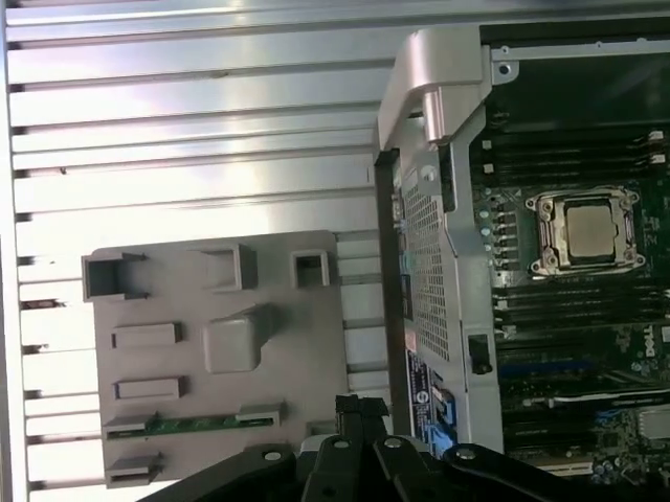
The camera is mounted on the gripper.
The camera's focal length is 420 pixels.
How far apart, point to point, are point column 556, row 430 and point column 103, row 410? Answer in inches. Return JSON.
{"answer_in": 15.4}
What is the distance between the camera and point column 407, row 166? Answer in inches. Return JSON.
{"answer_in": 12.0}
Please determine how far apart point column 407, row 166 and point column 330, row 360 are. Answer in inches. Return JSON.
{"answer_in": 7.0}
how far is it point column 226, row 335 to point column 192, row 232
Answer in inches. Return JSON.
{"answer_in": 6.8}
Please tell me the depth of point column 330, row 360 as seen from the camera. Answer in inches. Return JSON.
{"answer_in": 14.4}
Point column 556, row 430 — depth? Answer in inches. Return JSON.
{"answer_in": 13.9}
